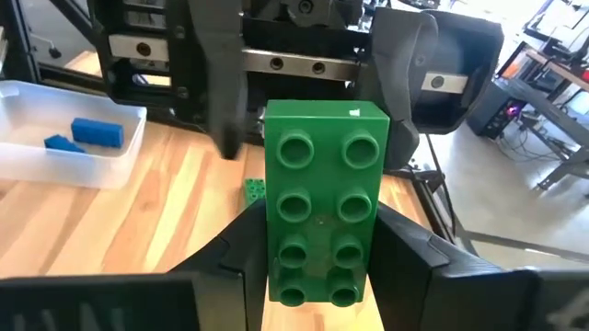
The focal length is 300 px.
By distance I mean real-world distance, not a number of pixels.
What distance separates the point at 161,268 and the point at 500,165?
127.74 inches

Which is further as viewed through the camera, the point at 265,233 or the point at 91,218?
the point at 91,218

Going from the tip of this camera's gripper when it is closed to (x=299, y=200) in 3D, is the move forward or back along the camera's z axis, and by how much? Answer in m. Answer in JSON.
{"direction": "back", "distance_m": 0.026}

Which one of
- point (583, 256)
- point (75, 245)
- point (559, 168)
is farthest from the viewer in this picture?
point (559, 168)

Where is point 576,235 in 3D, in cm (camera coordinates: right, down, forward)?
(217.5, 55.5, 226.9)

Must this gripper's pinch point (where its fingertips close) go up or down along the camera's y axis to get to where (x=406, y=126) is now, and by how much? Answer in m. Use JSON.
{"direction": "up", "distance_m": 0.034}

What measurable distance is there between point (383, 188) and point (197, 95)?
1.681 ft

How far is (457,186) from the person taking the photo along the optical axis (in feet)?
7.631

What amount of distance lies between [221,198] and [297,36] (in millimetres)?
349

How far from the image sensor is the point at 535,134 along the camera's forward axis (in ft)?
9.907

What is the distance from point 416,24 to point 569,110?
397.2cm

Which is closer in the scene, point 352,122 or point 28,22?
point 352,122

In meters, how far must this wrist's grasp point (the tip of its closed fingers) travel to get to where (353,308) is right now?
0.327

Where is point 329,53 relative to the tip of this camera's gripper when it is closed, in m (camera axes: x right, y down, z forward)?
(0.007, -0.071, 0.035)

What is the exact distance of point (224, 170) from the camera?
496mm

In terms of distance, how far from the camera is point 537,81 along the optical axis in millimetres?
3118

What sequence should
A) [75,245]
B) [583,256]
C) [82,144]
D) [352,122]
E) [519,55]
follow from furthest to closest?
[519,55] → [583,256] → [82,144] → [75,245] → [352,122]

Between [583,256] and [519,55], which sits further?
[519,55]

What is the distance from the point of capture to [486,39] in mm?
136

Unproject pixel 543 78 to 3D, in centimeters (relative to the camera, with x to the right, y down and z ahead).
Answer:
(261.9, -88.7, 308.8)

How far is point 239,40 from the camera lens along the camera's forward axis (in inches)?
4.30

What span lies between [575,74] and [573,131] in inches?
20.88

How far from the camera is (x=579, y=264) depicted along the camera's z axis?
201.2 centimetres

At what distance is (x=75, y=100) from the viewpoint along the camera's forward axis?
0.433 metres

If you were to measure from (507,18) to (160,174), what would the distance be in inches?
174.57

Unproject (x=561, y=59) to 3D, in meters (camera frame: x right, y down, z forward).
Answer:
(2.665, -1.032, 2.931)

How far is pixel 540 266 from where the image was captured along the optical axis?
1.892 metres
